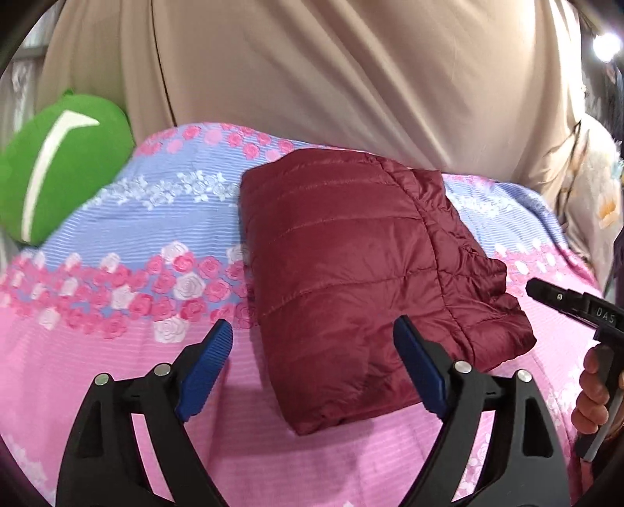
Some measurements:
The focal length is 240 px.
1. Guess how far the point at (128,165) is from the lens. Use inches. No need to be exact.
13 inches.
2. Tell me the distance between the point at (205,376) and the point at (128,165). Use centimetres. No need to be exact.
46 centimetres.
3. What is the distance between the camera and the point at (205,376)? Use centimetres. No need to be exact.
8 centimetres.
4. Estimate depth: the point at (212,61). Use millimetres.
314 millimetres.
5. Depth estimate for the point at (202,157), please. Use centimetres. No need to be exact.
37 centimetres.
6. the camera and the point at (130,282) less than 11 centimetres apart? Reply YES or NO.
NO.
